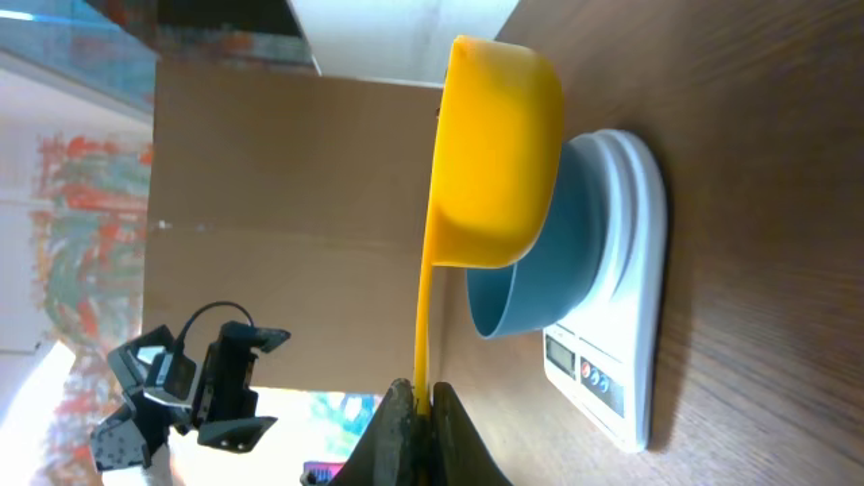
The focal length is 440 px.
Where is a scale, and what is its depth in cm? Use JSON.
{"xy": [598, 343], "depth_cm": 31.8}
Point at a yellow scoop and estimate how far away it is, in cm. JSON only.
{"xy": [502, 101], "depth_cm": 10.5}
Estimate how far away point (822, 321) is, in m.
0.182
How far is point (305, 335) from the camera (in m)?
1.123
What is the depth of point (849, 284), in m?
0.173
